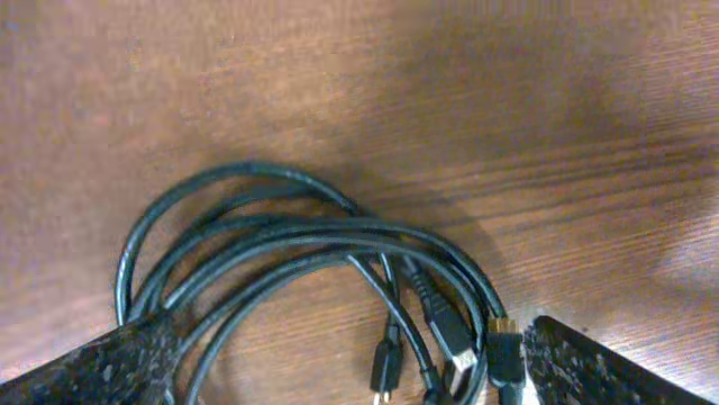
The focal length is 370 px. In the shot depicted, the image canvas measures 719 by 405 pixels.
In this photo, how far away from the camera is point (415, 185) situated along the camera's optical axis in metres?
0.18

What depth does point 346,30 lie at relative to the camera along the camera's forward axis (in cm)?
17.9

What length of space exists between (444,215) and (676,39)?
16.4cm

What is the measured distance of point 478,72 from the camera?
0.18m

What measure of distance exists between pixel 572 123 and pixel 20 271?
0.885 ft

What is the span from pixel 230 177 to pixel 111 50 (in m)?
0.08

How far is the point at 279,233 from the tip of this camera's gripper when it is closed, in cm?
7.7

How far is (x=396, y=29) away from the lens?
0.18 m

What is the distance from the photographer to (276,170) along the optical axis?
16.8 cm

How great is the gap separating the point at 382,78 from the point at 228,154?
8.3 cm

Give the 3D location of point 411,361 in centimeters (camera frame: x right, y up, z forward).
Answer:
(2.4, -7.5, 17.2)

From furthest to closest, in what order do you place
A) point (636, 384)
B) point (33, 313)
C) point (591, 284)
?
1. point (591, 284)
2. point (33, 313)
3. point (636, 384)

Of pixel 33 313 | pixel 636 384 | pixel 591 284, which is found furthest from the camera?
pixel 591 284

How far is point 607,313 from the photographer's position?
18.3 centimetres

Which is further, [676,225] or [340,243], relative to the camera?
[676,225]

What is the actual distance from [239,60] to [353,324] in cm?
13.6

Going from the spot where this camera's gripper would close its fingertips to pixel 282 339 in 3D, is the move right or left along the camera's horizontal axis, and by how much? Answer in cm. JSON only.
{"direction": "left", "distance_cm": 3.5}

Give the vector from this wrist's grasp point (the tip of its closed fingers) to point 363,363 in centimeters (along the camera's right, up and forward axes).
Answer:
(0.2, -4.1, 7.5)

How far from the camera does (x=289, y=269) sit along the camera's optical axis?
0.16m

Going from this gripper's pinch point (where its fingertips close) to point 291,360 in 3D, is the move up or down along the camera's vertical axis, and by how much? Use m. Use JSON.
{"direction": "down", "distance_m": 0.038}

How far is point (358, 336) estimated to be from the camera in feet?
0.56

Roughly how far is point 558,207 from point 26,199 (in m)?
0.25

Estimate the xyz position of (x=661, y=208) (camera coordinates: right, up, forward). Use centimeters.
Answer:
(15.8, -0.3, 19.0)

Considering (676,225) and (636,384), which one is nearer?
(636,384)

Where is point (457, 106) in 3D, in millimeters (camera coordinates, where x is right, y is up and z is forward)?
(49, 48, 182)

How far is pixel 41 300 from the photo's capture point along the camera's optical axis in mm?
158

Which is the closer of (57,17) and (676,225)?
(57,17)
